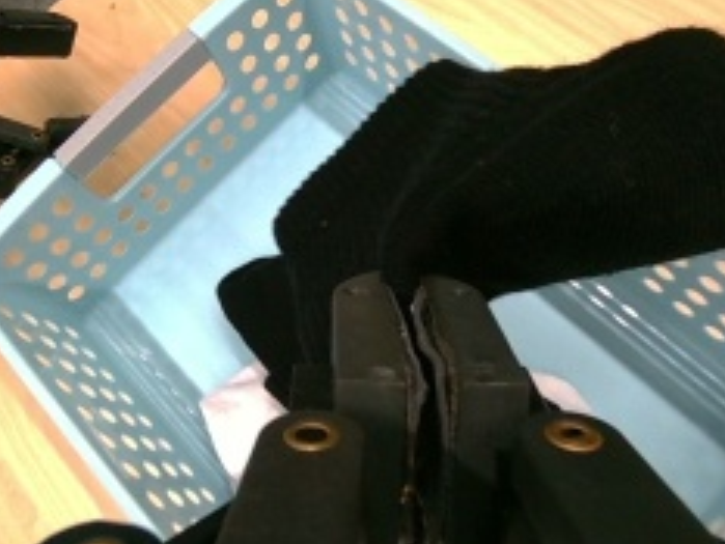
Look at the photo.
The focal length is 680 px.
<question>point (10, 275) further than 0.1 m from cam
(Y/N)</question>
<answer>Y</answer>
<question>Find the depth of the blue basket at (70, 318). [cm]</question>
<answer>That's 32.7 cm.</answer>
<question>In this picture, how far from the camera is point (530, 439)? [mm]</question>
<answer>Around 70 mm.</answer>
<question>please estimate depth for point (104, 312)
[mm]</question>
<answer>Somewhere near 341 mm.</answer>
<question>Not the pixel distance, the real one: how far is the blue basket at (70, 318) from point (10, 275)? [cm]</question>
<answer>About 4.6 cm.</answer>
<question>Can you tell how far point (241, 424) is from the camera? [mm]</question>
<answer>Looks like 279 mm.</answer>
